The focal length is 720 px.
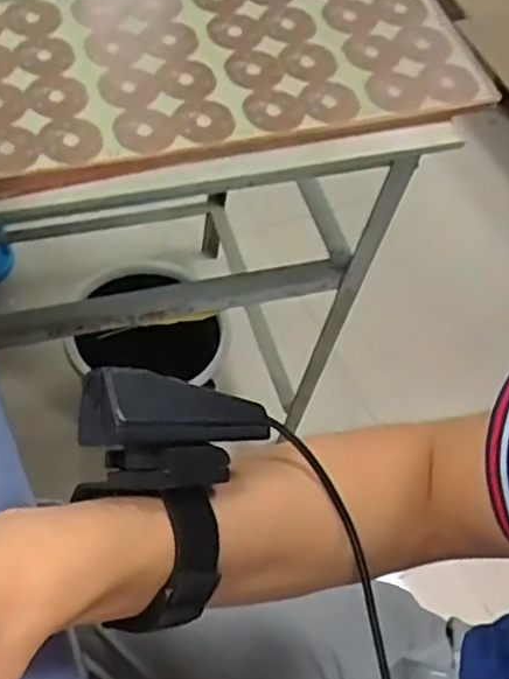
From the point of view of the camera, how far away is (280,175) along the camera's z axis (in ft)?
2.392

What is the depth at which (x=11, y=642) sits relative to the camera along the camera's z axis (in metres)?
0.193

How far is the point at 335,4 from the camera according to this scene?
827 millimetres

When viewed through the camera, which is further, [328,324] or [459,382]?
[459,382]

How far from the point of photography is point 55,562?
0.710ft

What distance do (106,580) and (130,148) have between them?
514 mm

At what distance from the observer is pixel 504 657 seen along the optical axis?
454mm

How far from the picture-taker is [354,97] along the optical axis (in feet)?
2.447

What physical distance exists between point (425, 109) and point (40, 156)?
1.216 feet

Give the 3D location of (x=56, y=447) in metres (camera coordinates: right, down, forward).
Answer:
(-0.424, 0.230, 1.491)

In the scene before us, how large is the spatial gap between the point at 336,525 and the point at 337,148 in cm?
49.6

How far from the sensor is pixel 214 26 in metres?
0.782

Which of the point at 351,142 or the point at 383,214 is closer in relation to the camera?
the point at 351,142

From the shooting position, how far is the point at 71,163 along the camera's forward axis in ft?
2.134

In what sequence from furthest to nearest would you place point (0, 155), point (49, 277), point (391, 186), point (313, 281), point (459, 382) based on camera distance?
1. point (459, 382)
2. point (49, 277)
3. point (313, 281)
4. point (391, 186)
5. point (0, 155)

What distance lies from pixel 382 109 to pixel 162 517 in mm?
589

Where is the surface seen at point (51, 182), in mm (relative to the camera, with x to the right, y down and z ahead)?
(-178, -135, 637)

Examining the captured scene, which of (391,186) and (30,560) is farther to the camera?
(391,186)

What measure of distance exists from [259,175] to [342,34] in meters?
0.203

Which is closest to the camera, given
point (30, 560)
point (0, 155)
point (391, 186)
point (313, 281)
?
point (30, 560)

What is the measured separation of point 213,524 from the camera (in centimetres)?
26.3

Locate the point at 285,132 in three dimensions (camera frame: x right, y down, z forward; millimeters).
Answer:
(25, -189, 716)

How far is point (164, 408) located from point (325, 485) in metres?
0.088
